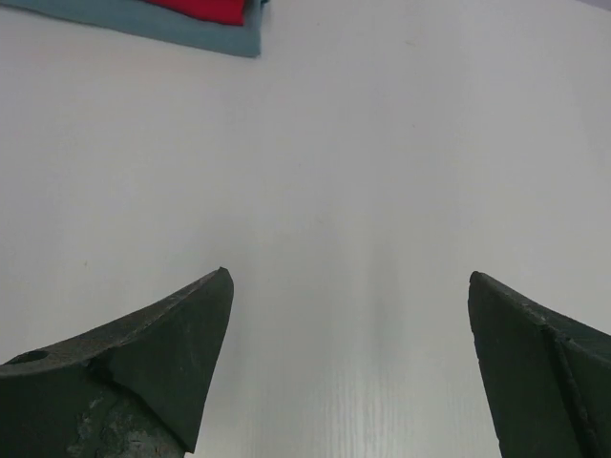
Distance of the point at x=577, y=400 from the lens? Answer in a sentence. The point at x=577, y=400 lies at roughly 7.2 cm from the camera.
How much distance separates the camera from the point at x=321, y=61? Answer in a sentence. The depth of the point at x=321, y=61 is 42.1 cm.
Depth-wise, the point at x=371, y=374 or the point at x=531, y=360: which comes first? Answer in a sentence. Of the point at x=371, y=374 and the point at x=531, y=360, nearest the camera position is the point at x=531, y=360.
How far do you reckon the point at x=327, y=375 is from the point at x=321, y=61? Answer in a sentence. Taking depth into account, the point at x=327, y=375 and the point at x=321, y=61 are 30.3 cm apart.
